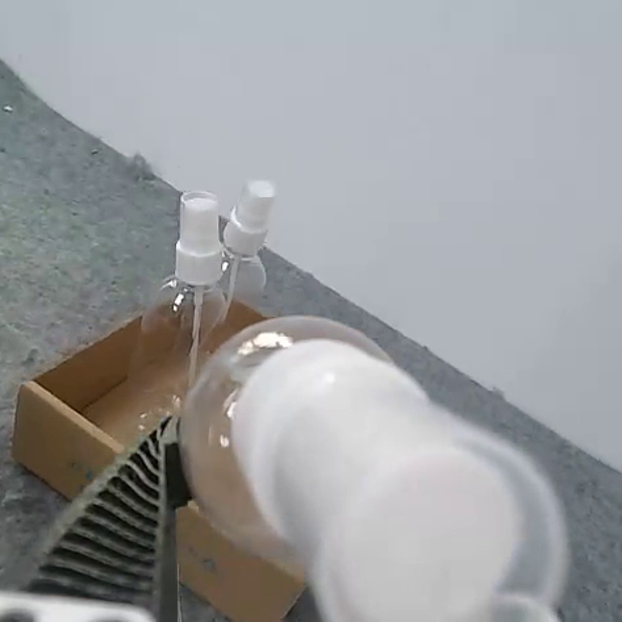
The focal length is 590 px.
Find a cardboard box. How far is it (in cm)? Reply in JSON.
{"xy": [62, 454], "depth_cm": 28.3}
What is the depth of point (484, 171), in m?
0.46
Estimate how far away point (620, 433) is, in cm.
47.5
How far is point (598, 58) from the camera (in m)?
0.40
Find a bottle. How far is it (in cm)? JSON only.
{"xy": [186, 309], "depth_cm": 30.8}
